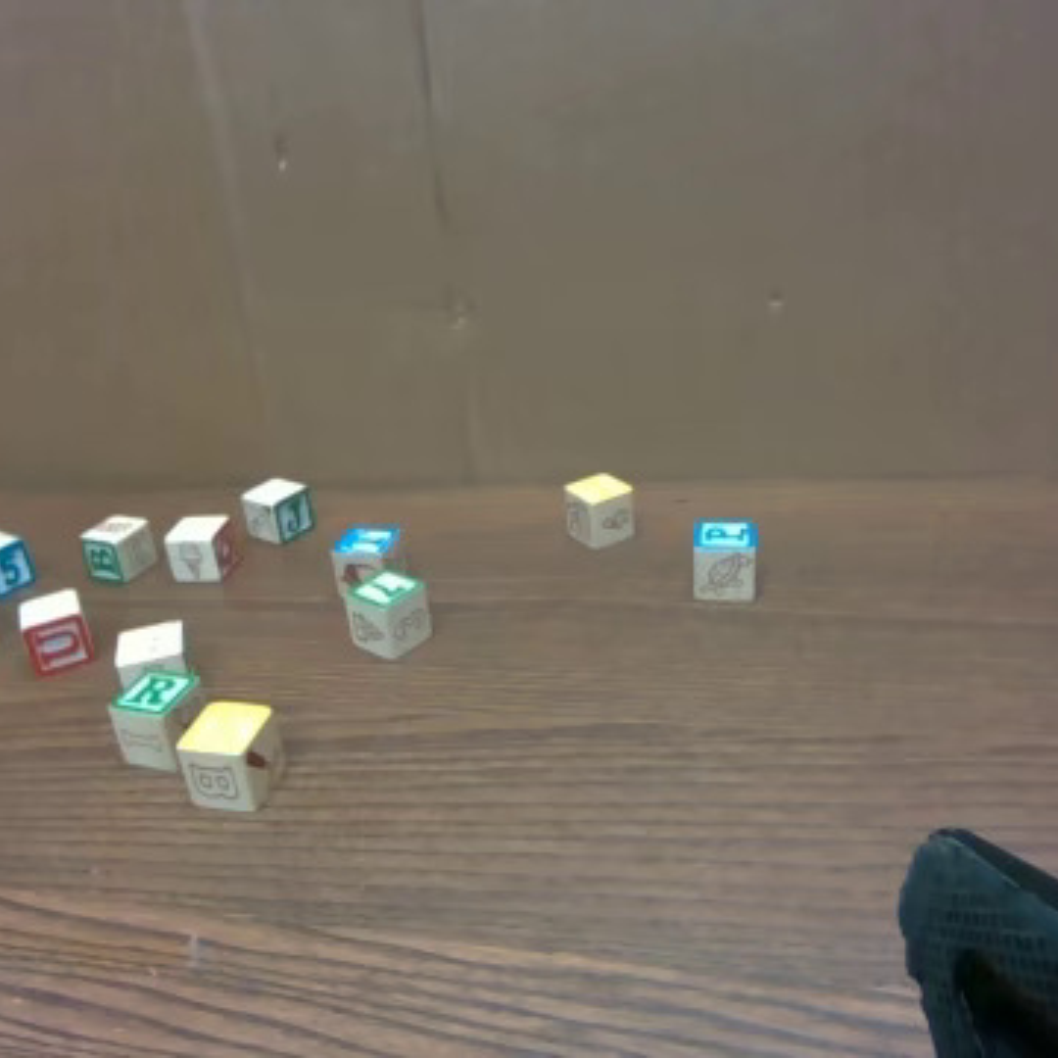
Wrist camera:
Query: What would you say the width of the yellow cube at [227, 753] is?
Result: 3.9 centimetres
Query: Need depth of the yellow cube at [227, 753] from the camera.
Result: 37.0 centimetres
